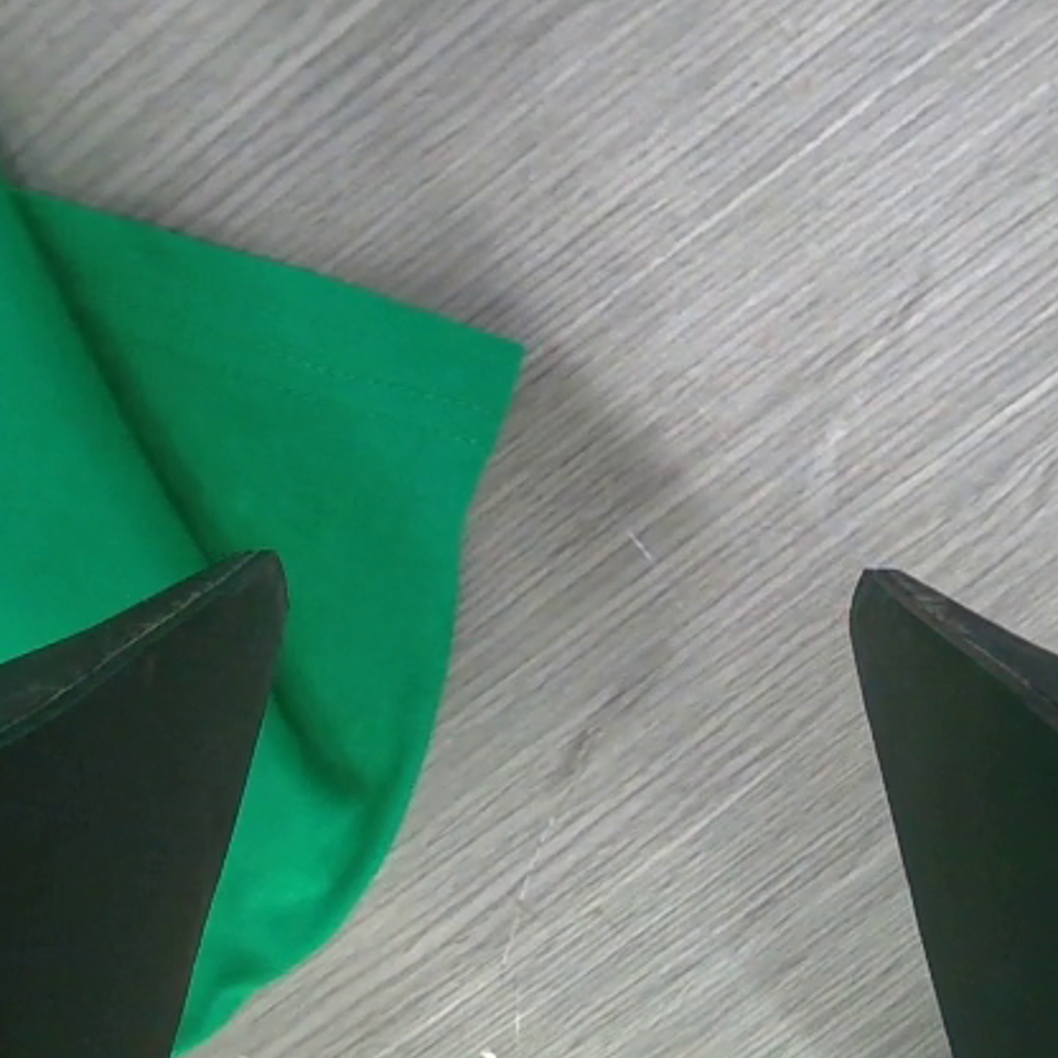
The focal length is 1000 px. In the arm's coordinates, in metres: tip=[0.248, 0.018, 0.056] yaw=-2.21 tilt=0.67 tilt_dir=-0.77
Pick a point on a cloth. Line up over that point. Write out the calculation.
Cloth: at (36, 400)
Spot straight below the gripper: (540, 517)
Offset right in the image ≈ -0.090 m
Offset up in the image ≈ 0.024 m
Image right, in the arm's axes = (cos(yaw), sin(yaw)) = (cos(-2.21), sin(-2.21)) = (-0.597, -0.803)
Image up, in the arm's axes = (-sin(yaw), cos(yaw)) = (0.803, -0.597)
Move = offset right × image right + offset up × image up = -0.090 × (-0.597, -0.803) + 0.024 × (0.803, -0.597) = (0.073, 0.058) m
Goal = tip + move = (0.248, 0.018) + (0.073, 0.058) = (0.321, 0.076) m
Distance to move = √(0.073² + 0.058²) = 0.093 m
Lined up before the move (within 0.02 m)? 0.093 ≥ 0.02, so no
